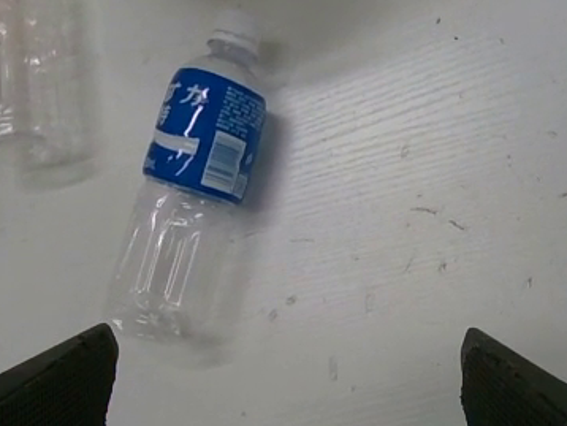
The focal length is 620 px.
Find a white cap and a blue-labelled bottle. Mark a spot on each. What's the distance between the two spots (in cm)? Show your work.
White cap: at (236, 29), depth ≈ 37.7 cm
Blue-labelled bottle: at (211, 119), depth ≈ 36.0 cm
Offset in the image plane ≈ 6.1 cm
Depth offset = 37.7 - 36.0 = 1.7 cm
Distance = √(offset in the image plane² + depth offset²) = √(6.1² + 1.7²) = 6.3 cm
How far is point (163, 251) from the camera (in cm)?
41.6
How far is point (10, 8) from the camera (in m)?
0.428
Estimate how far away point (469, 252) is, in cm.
37.8
